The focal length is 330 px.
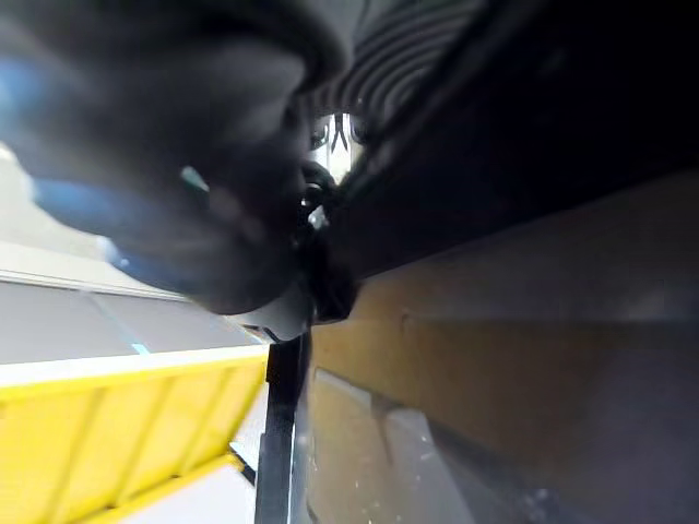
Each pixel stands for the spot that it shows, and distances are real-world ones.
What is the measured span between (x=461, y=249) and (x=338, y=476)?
3.37 inches

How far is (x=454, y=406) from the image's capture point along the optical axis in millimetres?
67

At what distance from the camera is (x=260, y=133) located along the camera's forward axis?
0.194ft

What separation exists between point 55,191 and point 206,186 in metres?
0.025

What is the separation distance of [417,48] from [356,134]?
0.079 ft

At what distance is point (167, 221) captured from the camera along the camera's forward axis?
0.060 metres

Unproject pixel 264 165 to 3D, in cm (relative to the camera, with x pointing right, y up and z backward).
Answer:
(-1.5, 2.2, -6.3)

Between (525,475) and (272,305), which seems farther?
(272,305)

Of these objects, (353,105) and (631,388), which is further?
(353,105)

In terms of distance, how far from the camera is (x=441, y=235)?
6.3 cm

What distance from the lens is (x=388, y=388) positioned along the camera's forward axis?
0.082 m

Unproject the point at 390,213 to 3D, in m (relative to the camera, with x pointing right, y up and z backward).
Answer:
(0.010, 0.013, -0.069)

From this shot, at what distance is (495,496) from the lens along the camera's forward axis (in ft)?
0.198

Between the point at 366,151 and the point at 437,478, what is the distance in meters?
0.074

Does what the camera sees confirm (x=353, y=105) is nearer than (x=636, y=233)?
No

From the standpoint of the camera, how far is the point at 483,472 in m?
0.063

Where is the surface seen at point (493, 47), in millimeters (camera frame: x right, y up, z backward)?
(22, 34, -47)

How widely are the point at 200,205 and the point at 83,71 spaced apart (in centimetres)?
2.5

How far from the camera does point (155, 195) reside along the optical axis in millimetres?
57

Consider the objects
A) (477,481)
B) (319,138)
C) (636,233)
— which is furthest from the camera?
(319,138)

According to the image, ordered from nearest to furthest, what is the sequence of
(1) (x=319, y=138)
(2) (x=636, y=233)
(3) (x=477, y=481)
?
(2) (x=636, y=233) < (3) (x=477, y=481) < (1) (x=319, y=138)

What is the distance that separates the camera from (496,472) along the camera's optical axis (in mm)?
60

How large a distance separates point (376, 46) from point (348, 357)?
73 mm
